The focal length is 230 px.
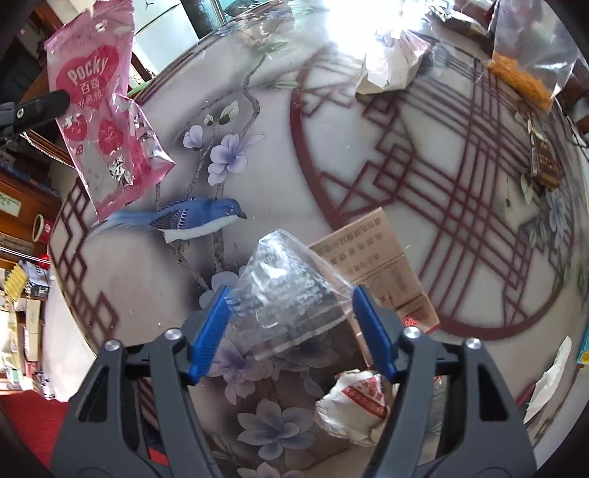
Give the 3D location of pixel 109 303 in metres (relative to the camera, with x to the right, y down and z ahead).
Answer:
(-0.188, 0.075, 0.166)

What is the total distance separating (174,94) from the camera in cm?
22.6

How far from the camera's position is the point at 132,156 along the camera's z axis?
0.396ft

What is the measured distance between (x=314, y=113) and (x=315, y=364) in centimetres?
20.7

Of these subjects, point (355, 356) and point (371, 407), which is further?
point (355, 356)

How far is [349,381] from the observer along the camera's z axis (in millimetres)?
96

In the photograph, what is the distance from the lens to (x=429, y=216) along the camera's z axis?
0.15 m

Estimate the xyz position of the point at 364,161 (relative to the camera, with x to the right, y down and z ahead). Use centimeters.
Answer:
(5.7, -5.5, 17.0)

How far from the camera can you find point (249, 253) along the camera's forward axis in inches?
6.41

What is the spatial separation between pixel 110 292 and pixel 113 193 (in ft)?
0.38

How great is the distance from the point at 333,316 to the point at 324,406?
0.164 ft

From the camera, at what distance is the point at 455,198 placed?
0.15 metres

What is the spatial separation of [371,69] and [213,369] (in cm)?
29.6

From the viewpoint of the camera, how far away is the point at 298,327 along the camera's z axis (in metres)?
0.11

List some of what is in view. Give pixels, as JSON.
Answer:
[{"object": "clear wrapper", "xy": [284, 291]}]

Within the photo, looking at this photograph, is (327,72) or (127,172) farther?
(327,72)

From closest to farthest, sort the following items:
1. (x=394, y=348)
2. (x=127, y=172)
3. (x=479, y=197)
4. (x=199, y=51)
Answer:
(x=394, y=348)
(x=127, y=172)
(x=479, y=197)
(x=199, y=51)

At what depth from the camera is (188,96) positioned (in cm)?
21.9
